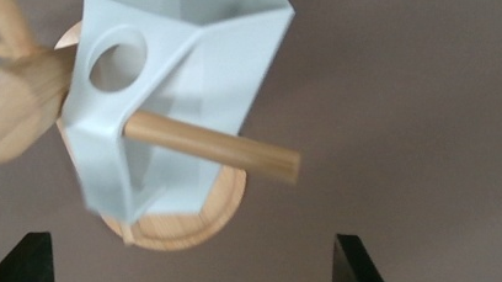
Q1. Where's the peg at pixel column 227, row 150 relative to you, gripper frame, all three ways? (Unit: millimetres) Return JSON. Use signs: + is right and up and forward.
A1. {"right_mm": 12, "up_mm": 44, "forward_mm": -18}

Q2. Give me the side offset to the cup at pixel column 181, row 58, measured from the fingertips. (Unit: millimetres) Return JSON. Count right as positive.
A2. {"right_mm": -3}

